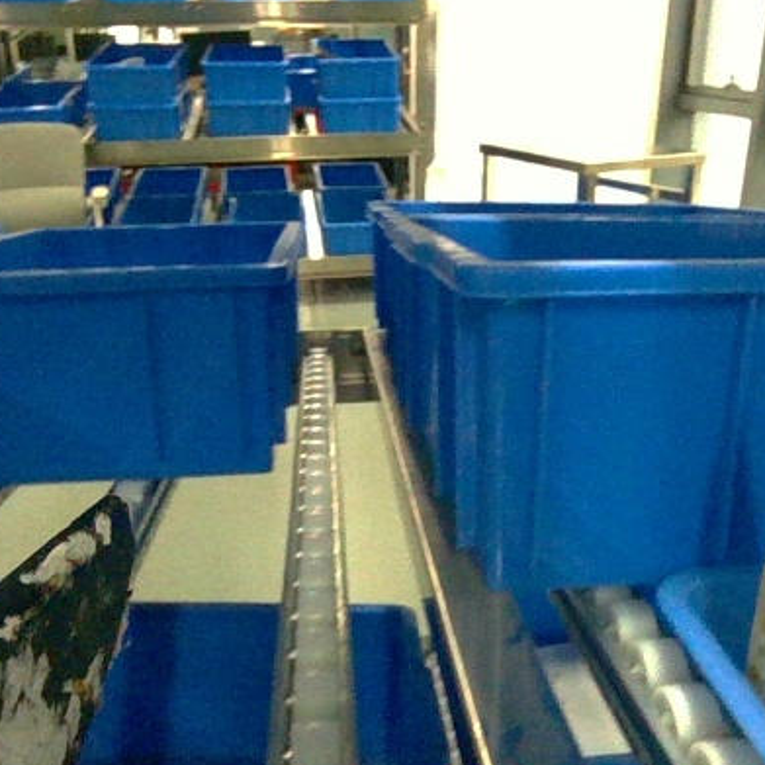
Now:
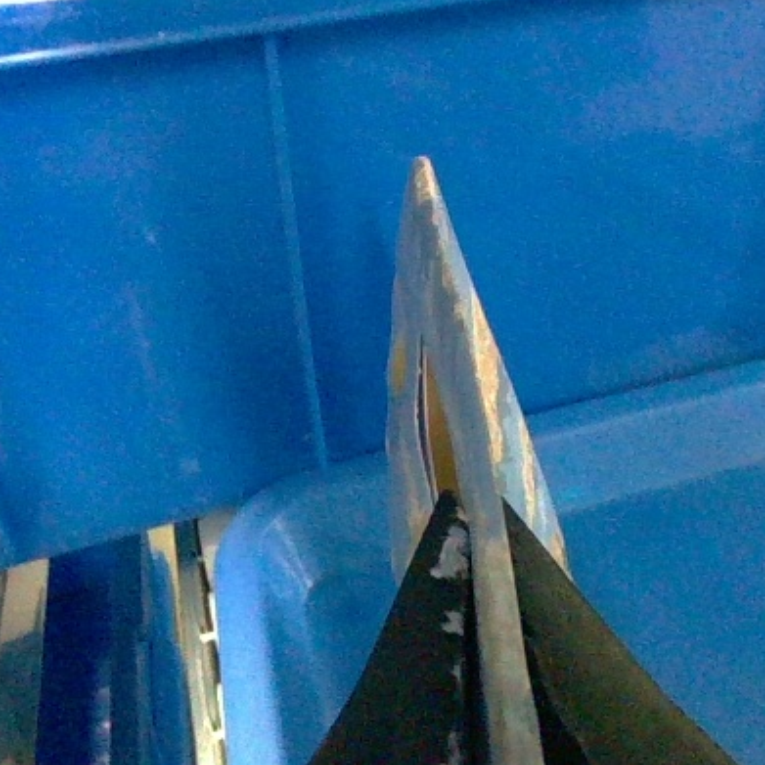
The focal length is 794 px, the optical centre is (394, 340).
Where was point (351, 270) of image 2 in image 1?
[760, 428]
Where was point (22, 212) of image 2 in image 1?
[613, 366]
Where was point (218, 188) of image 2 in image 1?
[706, 369]
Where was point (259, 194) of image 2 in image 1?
[724, 375]
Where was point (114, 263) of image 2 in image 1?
[644, 400]
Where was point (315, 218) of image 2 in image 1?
[749, 393]
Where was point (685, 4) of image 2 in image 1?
out of view
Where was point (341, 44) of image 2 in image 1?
out of view
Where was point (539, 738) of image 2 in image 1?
on the gripper
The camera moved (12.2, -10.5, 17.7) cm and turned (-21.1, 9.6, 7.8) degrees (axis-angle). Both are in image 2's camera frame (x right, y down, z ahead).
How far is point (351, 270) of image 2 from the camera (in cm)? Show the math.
In image 1: (760, 428)
Lens distortion: small
With the camera's turn undone = (760, 428) rotated by (21.1, -9.6, -7.8) degrees = (607, 93)
Shift in x = 607 − 351 = 256 px
Pixels from centre = 607 − 394 = 213 px
Depth = (focal length × move right − pixels from centre × move ahead) / shift = (794 × 12.2 − 213 × 17.7) / 256 = (9686.8 − 3770.1) / 256 = 5916.7 / 256 = 23.1 cm
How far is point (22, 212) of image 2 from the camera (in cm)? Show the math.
In image 1: (613, 366)
Lens distortion: small
With the camera's turn undone = (613, 366) rotated by (21.1, -9.6, -7.8) degrees = (464, 45)
Shift in x = 464 − 22 = 442 px
Pixels from centre = 464 − 394 = 70 px
Depth = (focal length × move right − pixels from centre × move ahead) / shift = (794 × 12.2 − 70 × 17.7) / 442 = (9686.8 − 1239) / 442 = 8447.8 / 442 = 19.1 cm
